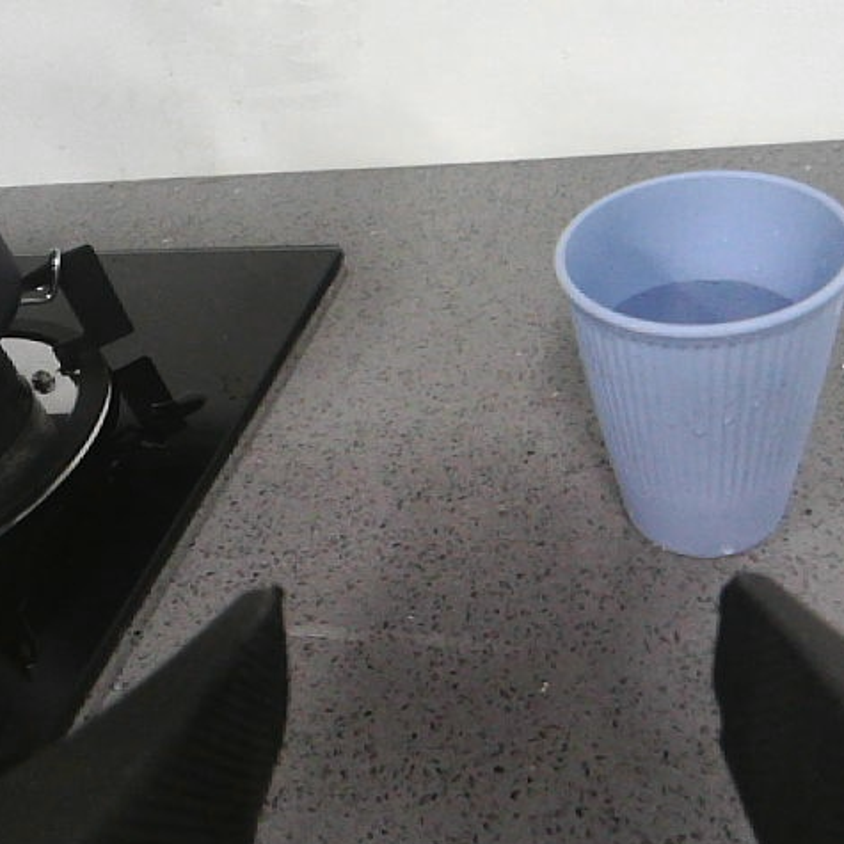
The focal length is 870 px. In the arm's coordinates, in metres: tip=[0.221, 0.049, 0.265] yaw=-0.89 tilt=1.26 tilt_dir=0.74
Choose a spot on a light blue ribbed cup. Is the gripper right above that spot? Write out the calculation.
Light blue ribbed cup: pixel (706, 279)
Where the gripper would land: below the image
Offset right in the image: about 0.058 m
Offset up in the image: about 0.178 m
Image right, in the arm's axes = (cos(yaw), sin(yaw)) = (cos(-0.89), sin(-0.89)) = (0.629, -0.777)
Image up, in the arm's axes = (-sin(yaw), cos(yaw)) = (0.777, 0.629)
Move = offset right * image right + offset up * image up = 0.058 * (0.629, -0.777) + 0.178 * (0.777, 0.629) = (0.175, 0.067) m
Target = tip + move = (0.221, 0.049) + (0.175, 0.067) = (0.396, 0.116) m
Length of the move = sqrt(0.175^2 + 0.067^2) = 0.187 m
Lined up (within 0.02 m)? 0.187 >= 0.02, so no
